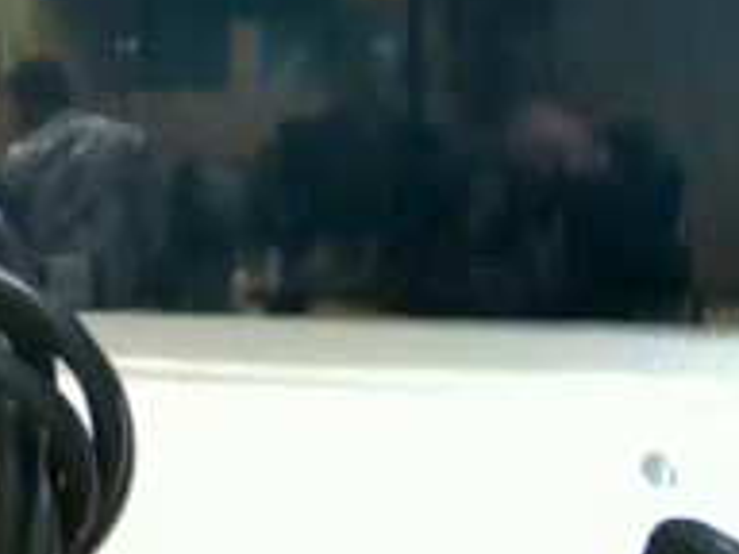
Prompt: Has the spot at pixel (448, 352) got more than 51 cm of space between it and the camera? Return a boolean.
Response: true

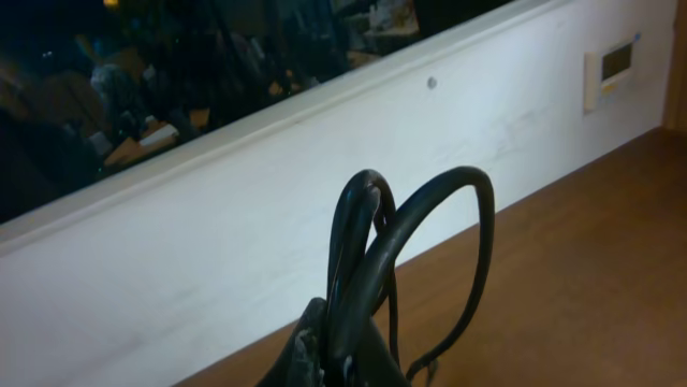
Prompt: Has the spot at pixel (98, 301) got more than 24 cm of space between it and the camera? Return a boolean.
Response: true

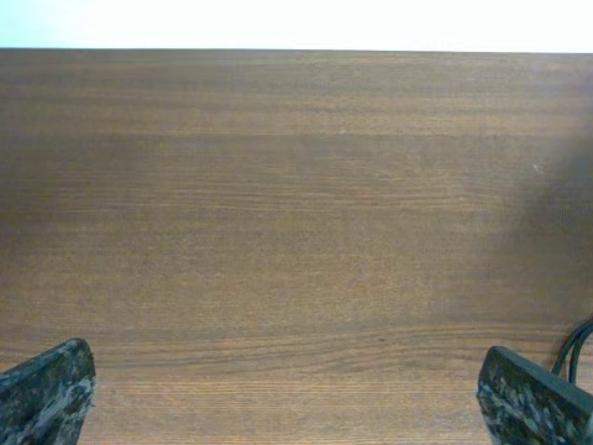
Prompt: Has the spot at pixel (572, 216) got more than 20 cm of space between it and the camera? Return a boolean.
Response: true

